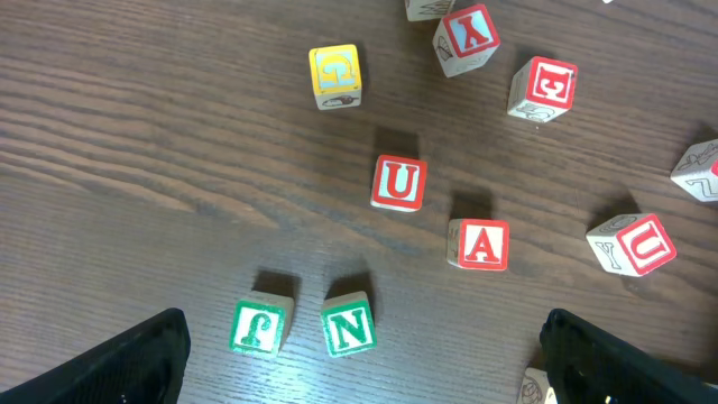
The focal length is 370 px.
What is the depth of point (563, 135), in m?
0.259
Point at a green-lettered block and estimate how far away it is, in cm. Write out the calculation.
Pixel: (348, 321)
Endpoints: (341, 296), (354, 352)
Span in pixels = sqrt((354 - 341)^2 + (352 - 296)^2) = 57 px
Real span ≈ 3.3 cm
Depth = focal length * real span / span in pixels = 370 * 3.3 / 57 = 21.4 cm
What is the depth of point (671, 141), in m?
0.260
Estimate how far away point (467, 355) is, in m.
0.246
